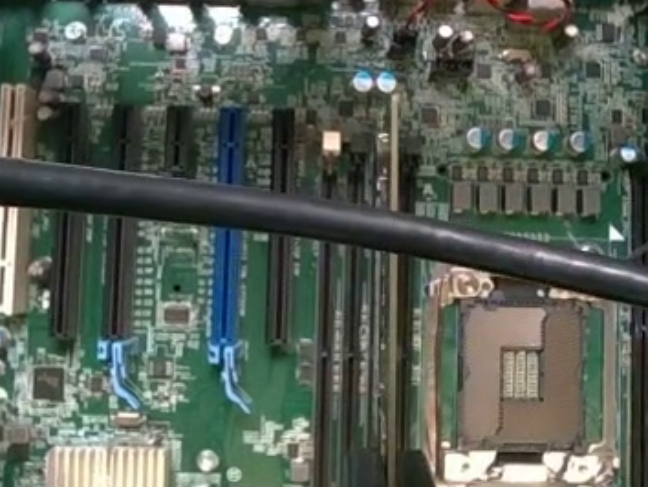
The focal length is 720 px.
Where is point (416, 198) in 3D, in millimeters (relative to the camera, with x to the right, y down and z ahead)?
(37, -18, 286)

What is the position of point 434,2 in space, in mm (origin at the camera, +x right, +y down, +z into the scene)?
(45, -98, 287)

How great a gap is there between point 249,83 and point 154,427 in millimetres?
139

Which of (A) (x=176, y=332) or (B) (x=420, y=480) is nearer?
(B) (x=420, y=480)

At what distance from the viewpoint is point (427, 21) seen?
0.945ft

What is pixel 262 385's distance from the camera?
0.932 feet

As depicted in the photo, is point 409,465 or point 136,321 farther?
point 136,321

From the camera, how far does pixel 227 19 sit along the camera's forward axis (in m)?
0.286

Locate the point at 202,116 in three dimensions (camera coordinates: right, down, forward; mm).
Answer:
(-48, -51, 285)

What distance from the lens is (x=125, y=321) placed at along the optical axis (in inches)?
10.82

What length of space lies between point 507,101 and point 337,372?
0.420ft

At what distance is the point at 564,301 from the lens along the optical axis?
28.7 centimetres

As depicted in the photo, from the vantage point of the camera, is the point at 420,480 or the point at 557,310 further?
the point at 557,310

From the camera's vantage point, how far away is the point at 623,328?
0.946 feet

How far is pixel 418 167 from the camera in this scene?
0.275 meters

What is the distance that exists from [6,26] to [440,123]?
17.7 centimetres

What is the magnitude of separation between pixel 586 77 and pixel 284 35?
0.409ft

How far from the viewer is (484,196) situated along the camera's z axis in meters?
0.281

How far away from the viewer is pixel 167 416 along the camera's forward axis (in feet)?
0.928

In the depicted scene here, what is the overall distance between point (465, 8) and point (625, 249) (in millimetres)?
117

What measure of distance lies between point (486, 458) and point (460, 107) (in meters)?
0.139
